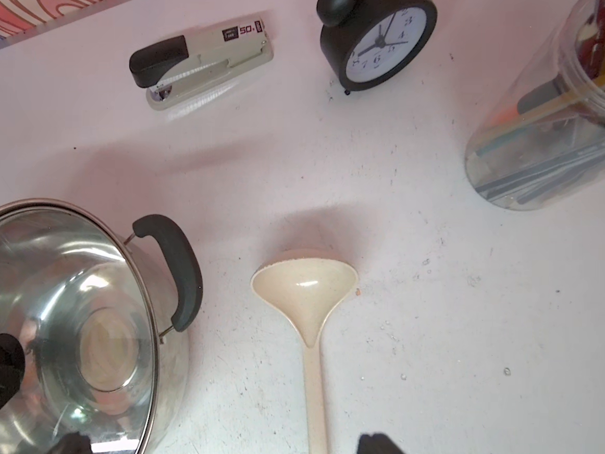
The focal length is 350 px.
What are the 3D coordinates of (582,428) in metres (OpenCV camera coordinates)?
(0.209, 0.145, 0.308)

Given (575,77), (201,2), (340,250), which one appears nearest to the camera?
(575,77)

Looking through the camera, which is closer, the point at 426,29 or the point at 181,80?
the point at 426,29

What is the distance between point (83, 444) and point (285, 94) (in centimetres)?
37.0

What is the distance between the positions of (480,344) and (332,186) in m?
0.18

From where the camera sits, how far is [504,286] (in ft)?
1.10

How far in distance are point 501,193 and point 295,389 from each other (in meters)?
0.24

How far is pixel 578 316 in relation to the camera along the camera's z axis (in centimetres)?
32.6

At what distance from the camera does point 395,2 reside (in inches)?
12.03

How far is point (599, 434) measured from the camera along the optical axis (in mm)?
306

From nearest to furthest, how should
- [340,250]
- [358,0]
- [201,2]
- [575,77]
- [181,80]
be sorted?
[575,77]
[358,0]
[340,250]
[181,80]
[201,2]

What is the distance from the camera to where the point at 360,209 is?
14.22 inches

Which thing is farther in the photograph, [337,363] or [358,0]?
[337,363]

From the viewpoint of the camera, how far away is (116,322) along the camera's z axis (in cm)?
35.7

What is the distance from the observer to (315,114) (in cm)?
38.7

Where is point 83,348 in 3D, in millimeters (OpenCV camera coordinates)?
(-251, 131, 354)

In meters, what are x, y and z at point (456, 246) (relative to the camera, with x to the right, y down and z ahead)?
(0.132, 0.018, 0.346)

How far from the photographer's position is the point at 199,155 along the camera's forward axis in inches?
15.43

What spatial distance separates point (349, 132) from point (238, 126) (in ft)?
0.39

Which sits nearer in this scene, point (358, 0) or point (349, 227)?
point (358, 0)

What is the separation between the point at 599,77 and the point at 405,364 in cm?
22.1

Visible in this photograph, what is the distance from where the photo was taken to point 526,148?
11.19 inches

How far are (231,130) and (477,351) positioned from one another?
30.9 centimetres
